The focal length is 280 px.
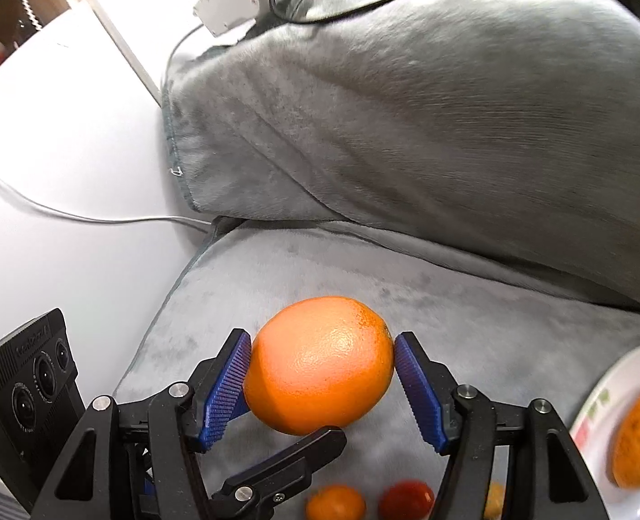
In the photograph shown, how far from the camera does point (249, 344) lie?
117mm

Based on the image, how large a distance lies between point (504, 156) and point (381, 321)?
0.339 ft

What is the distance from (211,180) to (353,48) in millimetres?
212

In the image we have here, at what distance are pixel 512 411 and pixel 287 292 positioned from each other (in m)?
0.215

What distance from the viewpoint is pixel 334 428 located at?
9.9cm

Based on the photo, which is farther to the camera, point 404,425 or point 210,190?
point 210,190

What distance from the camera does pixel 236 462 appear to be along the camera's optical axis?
0.174 m

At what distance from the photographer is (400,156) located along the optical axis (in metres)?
0.153

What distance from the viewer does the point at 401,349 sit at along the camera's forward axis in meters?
0.107

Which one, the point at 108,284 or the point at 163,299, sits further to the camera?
the point at 163,299

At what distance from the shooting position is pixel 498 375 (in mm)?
147

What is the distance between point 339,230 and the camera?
0.902 ft

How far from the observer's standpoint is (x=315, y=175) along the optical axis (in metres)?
0.230

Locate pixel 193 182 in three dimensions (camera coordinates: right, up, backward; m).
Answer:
(-0.136, 0.084, -0.271)

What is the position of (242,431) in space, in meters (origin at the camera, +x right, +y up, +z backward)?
(-0.064, -0.140, -0.191)

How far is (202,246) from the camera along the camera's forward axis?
0.350m

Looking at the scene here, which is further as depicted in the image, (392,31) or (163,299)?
(163,299)

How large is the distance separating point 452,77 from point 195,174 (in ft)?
0.852

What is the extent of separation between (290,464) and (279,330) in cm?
5.8

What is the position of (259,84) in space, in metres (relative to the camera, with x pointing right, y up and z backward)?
(-0.044, 0.128, -0.171)

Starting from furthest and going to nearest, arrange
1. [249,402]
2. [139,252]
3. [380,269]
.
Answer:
[139,252], [380,269], [249,402]

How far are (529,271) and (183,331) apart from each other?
34.3 cm

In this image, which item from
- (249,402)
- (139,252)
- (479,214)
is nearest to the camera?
(249,402)
